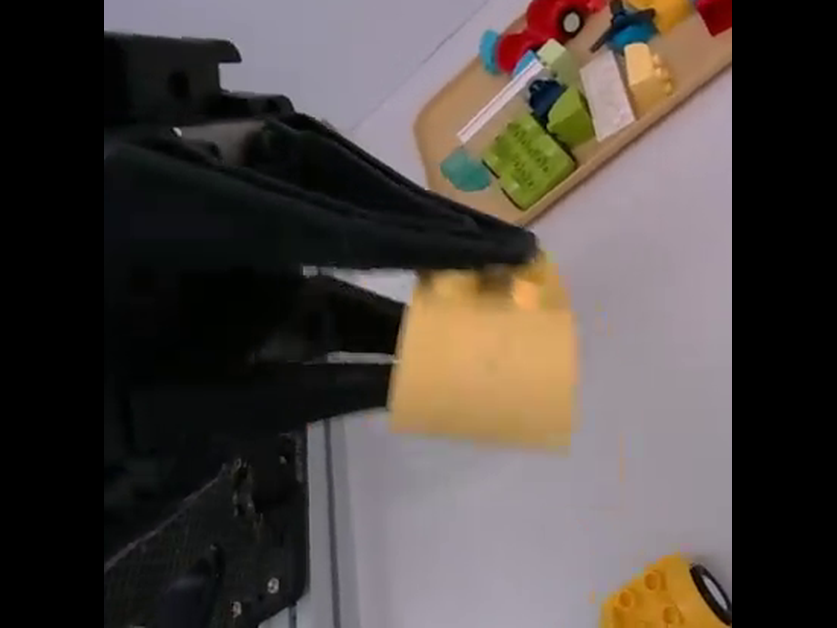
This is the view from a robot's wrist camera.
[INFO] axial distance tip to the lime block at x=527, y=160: 0.41 meters
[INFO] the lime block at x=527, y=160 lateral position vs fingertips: 0.02 meters right
